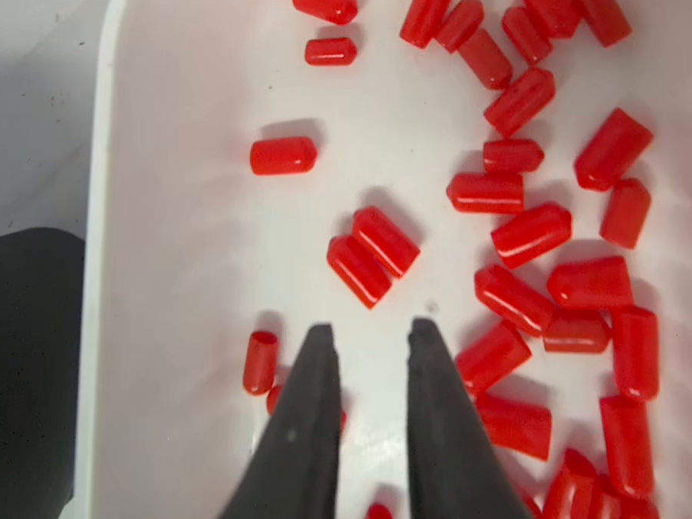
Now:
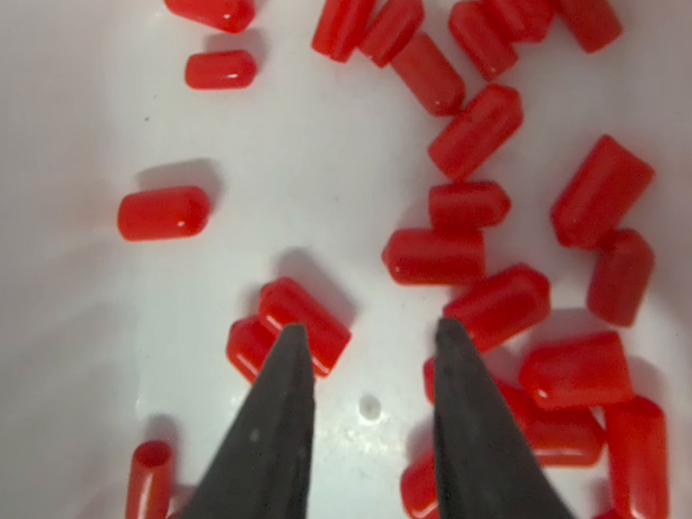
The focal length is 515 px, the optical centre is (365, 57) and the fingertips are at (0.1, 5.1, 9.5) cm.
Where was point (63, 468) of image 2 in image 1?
[197, 342]
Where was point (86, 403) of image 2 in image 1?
[214, 295]
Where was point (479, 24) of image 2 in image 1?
[524, 24]
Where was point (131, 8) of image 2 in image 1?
[266, 6]
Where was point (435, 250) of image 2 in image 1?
[486, 189]
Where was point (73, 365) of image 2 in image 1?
[206, 265]
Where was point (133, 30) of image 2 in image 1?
[265, 22]
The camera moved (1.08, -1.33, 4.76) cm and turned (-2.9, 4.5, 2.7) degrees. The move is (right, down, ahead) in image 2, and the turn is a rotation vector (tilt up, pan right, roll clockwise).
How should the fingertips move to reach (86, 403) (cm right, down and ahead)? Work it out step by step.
Same point in image 1: (214, 295)
Lens distortion: small
Without the rotation = (214, 295) rotated by (2.9, -4.5, -2.7) degrees = (184, 277)
Shift in y = 277 - 403 = -126 px
Pixels from centre = 277 - 57 = 220 px
Depth = (focal length * move down - pixels from centre * move ahead) / shift = (515 * (-1.33) - 220 * 4.76) / (-126) = (-684.95 - 1047.2) / (-126) = -1732.15 / (-126) = 13.7 cm
Right of the camera ≈ -7.4 cm
Down from the camera ≈ 8.6 cm
From the fingertips = (right, down, depth) - fingertips = (-7.4, 8.6, 13.7) - (0.1, 5.1, 9.5) = (-7.5, 3.5, 4.2) cm
Is that point where the fingertips would close? no
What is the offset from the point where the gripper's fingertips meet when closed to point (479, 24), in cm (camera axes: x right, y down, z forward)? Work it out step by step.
Same point in image 1: (524, 24)
Lens distortion: small
Without the rotation = (524, 24) rotated by (2.9, -4.5, -2.7) degrees = (479, -8)
Shift in y = -8 - 24 = -32 px
Pixels from centre = -8 - 57 = -65 px
Depth = (focal length * move down - pixels from centre * move ahead) / shift = (515 * (-1.33) - (-65) * 4.76) / (-32) = (-684.95 - (-309.4)) / (-32) = -375.55 / (-32) = 11.7 cm
Right of the camera = (x - centre x) * depth / focal length = (479 - 365) * 11.7 / 515 = 2.6 cm
Down from the camera = (y - centre y) * depth / focal length = (24 - 57) * 11.7 / 515 = -0.7 cm
From the fingertips = (right, down, depth) - fingertips = (2.6, -0.7, 11.7) - (0.1, 5.1, 9.5) = (2.5, -5.8, 2.2) cm
Is that point where the fingertips would close? no
